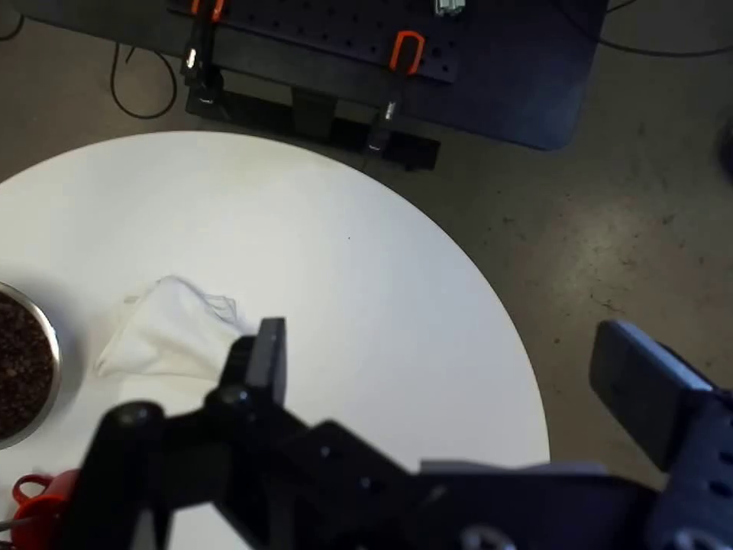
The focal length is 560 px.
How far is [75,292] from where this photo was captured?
679mm

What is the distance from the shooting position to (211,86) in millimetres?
615

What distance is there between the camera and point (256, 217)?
69.0cm

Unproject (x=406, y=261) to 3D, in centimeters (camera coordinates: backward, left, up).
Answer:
(-71.3, -5.0, 1.7)

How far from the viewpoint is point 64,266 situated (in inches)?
26.58

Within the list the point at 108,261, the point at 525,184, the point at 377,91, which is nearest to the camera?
the point at 377,91

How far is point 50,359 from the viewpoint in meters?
0.625

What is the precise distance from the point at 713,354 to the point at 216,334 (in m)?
1.498

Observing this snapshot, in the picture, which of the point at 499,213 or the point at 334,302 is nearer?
the point at 334,302

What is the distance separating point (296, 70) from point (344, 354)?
345 millimetres

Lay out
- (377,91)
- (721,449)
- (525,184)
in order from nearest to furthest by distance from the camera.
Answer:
(721,449), (377,91), (525,184)

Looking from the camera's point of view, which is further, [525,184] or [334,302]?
[525,184]

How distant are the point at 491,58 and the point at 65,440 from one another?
690 mm

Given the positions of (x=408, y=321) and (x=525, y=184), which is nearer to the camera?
(x=408, y=321)

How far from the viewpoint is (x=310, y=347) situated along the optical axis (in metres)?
0.711

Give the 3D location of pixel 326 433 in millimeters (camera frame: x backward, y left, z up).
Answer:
(-96, 7, -27)

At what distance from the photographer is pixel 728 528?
0.079 meters

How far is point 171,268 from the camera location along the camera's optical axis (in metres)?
0.687

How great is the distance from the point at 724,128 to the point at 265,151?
1.435 meters

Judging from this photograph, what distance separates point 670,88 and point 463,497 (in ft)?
5.800

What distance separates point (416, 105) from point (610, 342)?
1.646 ft

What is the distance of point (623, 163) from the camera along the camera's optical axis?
1570 millimetres

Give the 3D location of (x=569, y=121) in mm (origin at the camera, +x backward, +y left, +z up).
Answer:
(-627, -220, 168)
